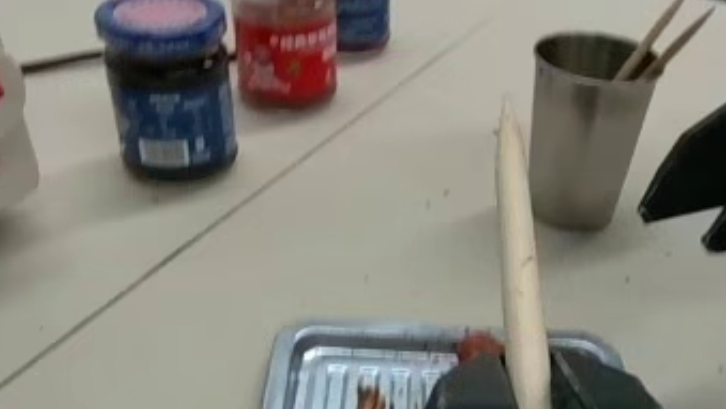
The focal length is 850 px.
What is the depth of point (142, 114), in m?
0.408
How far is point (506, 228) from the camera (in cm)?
11.9
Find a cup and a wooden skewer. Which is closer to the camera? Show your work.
Cup: at (594, 129), depth ≈ 39.7 cm
Wooden skewer: at (523, 360), depth ≈ 9.4 cm
Compare the depths: 9.4 < 39.7
Closer: wooden skewer
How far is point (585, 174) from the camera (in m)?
0.414
